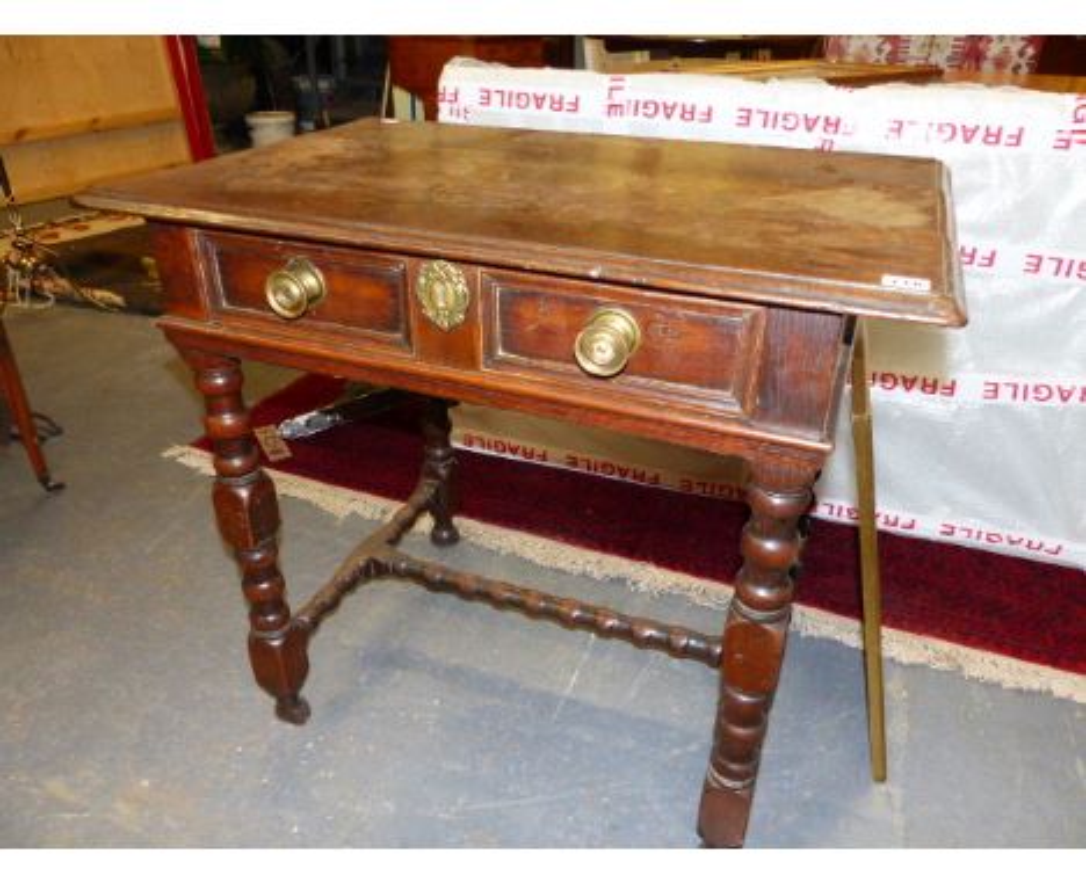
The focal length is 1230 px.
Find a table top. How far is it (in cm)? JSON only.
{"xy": [592, 212], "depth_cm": 132.9}
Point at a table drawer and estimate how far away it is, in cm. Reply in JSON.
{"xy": [657, 356], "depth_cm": 124.9}
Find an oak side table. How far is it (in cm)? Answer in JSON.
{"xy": [548, 337], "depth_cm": 129.2}
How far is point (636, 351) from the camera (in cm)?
125.2
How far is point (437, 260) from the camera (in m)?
1.292
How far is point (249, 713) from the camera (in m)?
1.787
